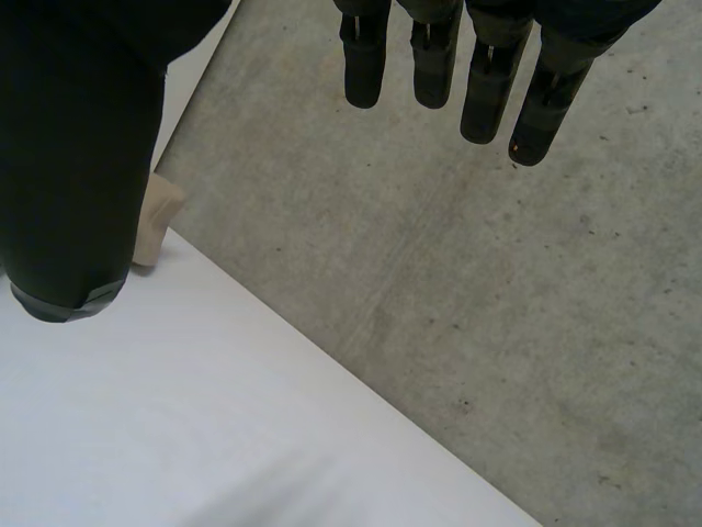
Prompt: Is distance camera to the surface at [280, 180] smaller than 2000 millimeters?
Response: Yes

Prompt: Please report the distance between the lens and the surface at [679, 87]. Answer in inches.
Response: 23.1

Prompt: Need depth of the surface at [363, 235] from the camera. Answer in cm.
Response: 75.2

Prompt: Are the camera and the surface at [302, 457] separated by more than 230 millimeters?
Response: Yes

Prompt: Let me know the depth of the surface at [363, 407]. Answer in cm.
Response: 64.0

